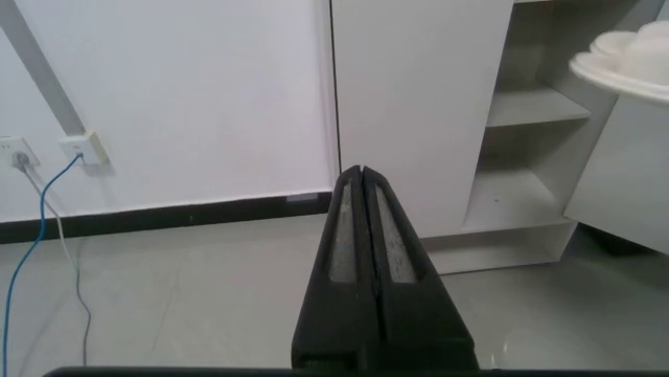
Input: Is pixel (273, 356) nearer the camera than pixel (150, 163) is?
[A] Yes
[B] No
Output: A
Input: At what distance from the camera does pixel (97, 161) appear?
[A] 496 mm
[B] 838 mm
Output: B
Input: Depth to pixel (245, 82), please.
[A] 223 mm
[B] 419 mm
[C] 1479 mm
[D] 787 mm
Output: D
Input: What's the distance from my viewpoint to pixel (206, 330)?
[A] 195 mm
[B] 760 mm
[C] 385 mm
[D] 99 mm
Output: B
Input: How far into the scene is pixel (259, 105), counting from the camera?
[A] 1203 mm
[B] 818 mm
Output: B
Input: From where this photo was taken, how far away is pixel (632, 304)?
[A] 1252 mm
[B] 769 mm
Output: B
